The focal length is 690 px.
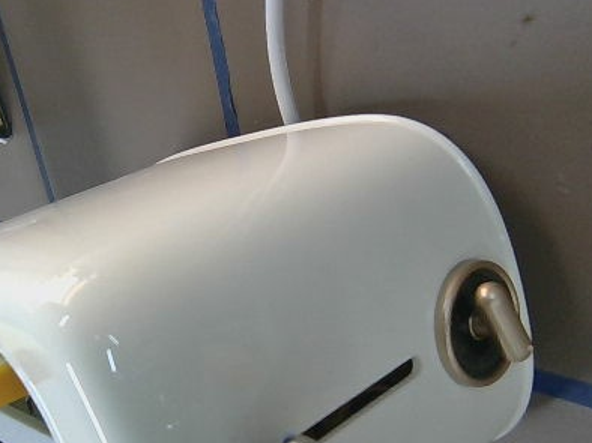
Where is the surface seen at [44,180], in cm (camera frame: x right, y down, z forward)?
(-19.5, -3.2, 52.9)

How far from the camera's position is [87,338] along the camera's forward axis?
15.9 cm

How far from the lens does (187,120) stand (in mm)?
367

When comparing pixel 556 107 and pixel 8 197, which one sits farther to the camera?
pixel 8 197

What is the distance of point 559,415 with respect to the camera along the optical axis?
262 millimetres

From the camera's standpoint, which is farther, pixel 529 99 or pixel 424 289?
pixel 529 99

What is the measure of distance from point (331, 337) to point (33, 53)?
36.8 cm

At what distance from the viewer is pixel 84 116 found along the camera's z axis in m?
0.446

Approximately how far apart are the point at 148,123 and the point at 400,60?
7.13 inches

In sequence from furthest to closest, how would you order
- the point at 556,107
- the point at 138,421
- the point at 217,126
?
1. the point at 217,126
2. the point at 556,107
3. the point at 138,421

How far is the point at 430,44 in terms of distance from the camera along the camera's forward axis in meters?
0.249

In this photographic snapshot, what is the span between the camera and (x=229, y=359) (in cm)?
16.7

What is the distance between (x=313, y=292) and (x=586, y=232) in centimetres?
10.1

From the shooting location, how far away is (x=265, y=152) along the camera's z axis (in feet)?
0.833

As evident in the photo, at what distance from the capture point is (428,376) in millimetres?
205

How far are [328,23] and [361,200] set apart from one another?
0.328 ft

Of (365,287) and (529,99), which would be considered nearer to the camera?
(365,287)

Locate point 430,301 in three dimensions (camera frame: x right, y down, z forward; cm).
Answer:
(3.9, 2.4, 20.8)

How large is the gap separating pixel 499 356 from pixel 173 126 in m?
0.226

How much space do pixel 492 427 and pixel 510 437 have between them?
5.6 centimetres

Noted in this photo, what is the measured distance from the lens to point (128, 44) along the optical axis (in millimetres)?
382

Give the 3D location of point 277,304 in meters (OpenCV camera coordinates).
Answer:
(-0.005, 0.021, 0.179)

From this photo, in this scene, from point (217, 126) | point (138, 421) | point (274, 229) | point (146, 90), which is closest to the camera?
point (138, 421)
